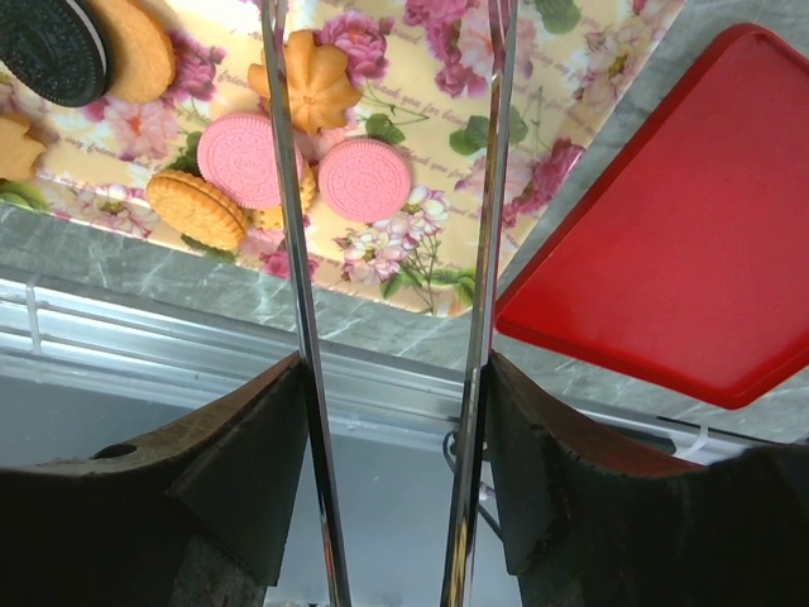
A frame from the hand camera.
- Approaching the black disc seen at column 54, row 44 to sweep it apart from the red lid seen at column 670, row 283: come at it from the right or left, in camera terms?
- Right
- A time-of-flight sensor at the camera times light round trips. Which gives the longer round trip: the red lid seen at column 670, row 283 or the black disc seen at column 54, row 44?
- The red lid
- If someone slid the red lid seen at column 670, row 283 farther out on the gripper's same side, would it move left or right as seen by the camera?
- Right
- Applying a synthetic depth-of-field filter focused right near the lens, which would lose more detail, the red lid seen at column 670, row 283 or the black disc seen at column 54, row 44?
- The red lid
